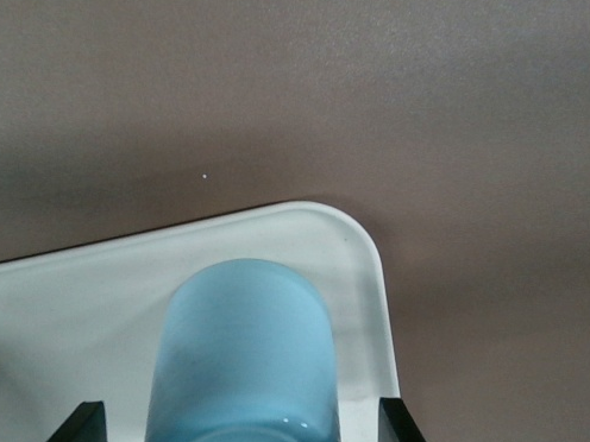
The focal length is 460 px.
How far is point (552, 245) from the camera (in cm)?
20.3
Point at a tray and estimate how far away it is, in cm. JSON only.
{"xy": [45, 326], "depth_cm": 19.8}
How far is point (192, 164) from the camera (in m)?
0.18
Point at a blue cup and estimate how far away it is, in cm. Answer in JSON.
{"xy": [243, 390], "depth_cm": 12.3}
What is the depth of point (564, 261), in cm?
20.6
